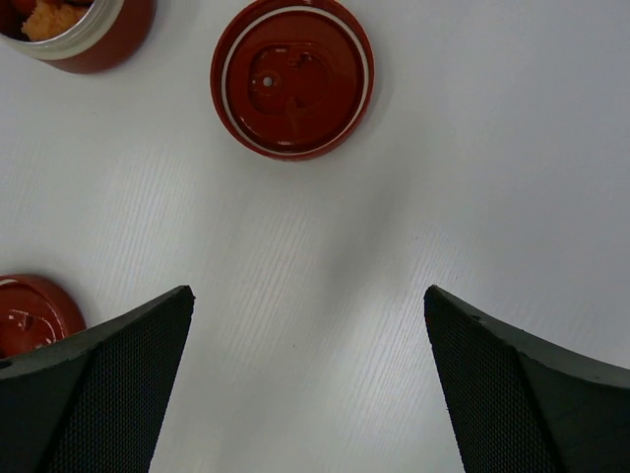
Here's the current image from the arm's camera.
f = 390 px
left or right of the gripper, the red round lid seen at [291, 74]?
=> Left.
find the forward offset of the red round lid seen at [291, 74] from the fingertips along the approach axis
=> 7.6 inches.
